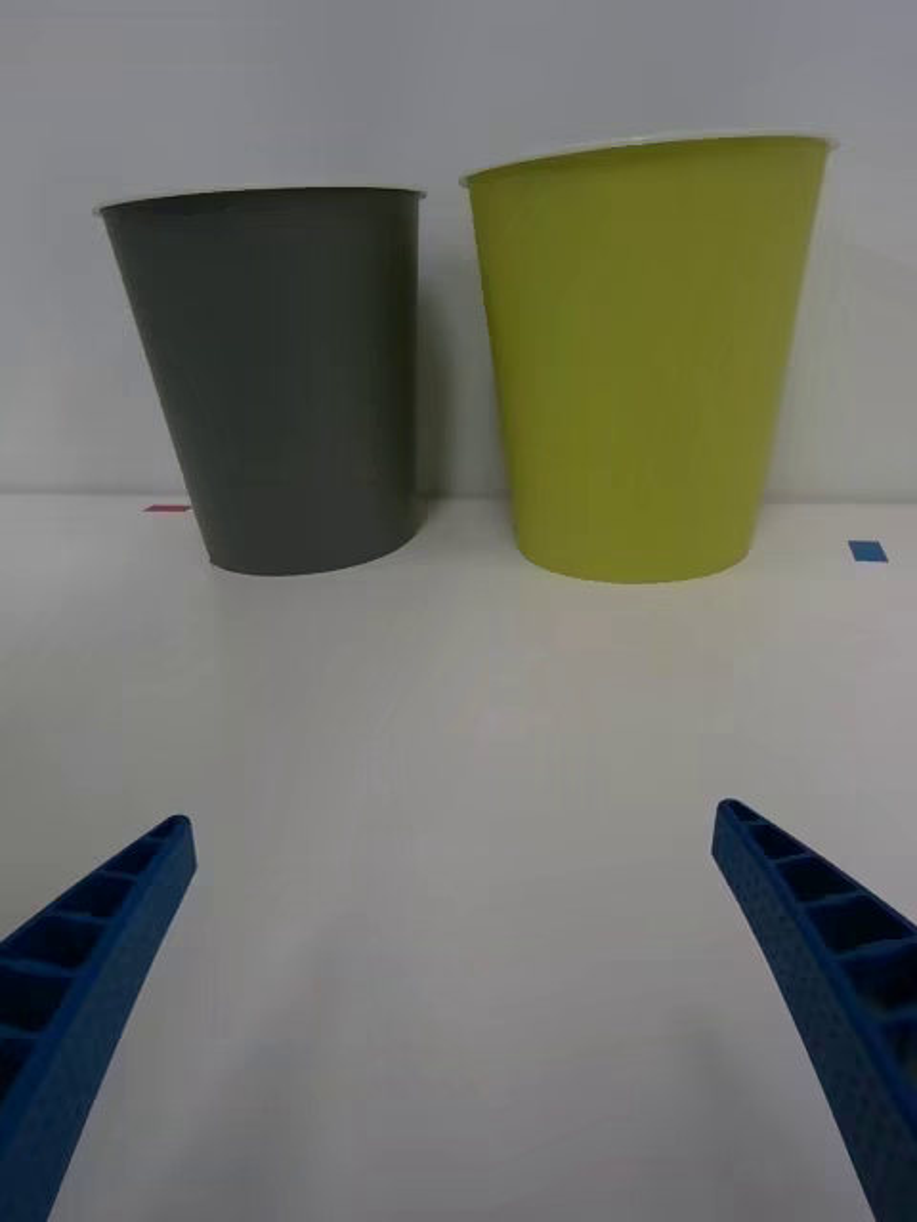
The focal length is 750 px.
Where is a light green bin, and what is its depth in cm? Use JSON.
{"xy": [640, 363], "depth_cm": 39.3}
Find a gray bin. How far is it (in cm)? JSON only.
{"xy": [287, 382], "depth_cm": 44.6}
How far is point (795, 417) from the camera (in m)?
0.559
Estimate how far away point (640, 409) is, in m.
0.406
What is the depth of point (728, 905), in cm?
22.7
